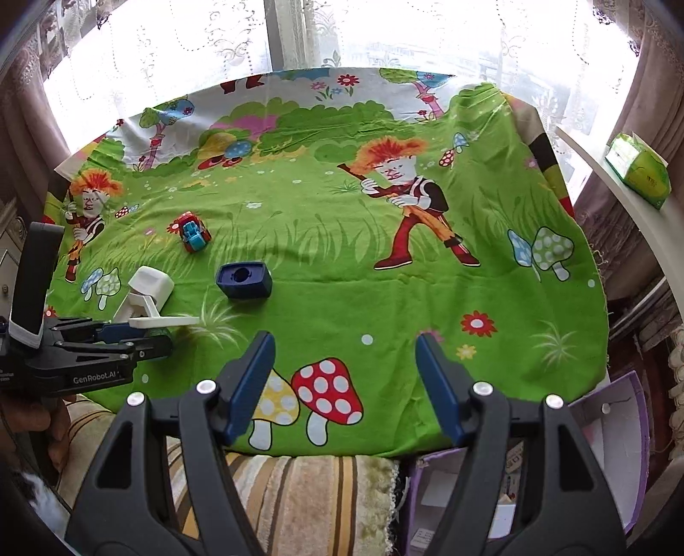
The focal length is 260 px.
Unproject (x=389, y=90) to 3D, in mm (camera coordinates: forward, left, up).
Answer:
(439, -88, 352)

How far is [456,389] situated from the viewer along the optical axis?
0.248 ft

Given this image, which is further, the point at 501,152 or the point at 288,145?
the point at 288,145

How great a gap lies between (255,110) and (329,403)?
1.734 feet

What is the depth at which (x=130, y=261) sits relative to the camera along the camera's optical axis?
0.939 feet

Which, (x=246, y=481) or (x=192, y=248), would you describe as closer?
(x=246, y=481)

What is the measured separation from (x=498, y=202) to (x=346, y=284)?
0.700ft

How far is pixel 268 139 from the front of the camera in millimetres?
441

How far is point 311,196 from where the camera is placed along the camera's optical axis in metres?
0.35

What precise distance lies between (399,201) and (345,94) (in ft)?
0.95

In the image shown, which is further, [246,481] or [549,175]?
[549,175]

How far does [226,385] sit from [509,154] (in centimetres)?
37.4

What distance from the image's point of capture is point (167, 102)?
435 mm

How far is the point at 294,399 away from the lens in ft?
0.62

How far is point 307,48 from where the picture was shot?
1.382 ft

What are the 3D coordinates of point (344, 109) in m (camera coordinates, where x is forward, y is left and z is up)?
(0.438, 0.003, 0.298)

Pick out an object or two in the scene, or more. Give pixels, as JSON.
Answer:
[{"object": "green tissue pack", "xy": [641, 171]}, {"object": "purple cardboard box", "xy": [607, 428]}, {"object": "striped plush cover", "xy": [299, 492]}]

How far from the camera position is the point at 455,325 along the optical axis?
22.2 centimetres
